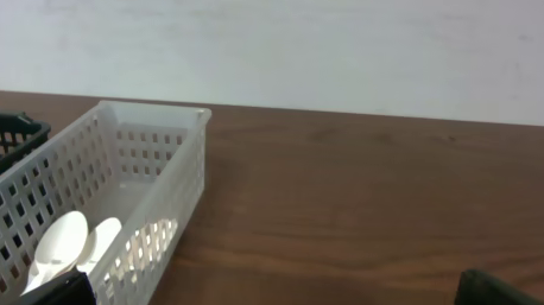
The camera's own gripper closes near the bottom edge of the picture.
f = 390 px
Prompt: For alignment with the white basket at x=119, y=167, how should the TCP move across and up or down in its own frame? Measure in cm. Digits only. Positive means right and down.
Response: [-16.9, 11.6]

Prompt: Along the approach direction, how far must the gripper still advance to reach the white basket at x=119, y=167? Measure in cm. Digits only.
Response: 31.8

